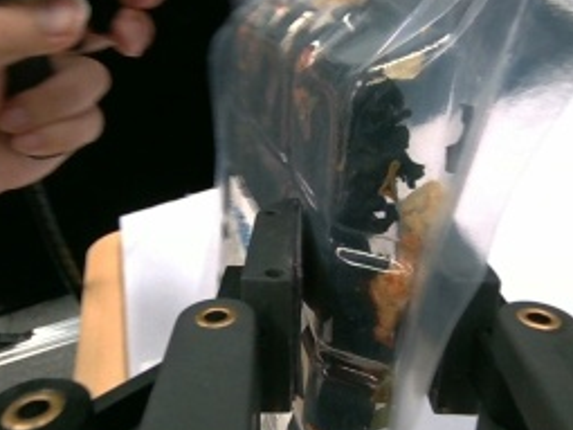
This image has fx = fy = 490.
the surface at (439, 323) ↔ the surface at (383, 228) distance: 2 cm.
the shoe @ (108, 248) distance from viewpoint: Not in this picture.
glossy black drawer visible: No.
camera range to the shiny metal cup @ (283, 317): Shiny metal cup not found.
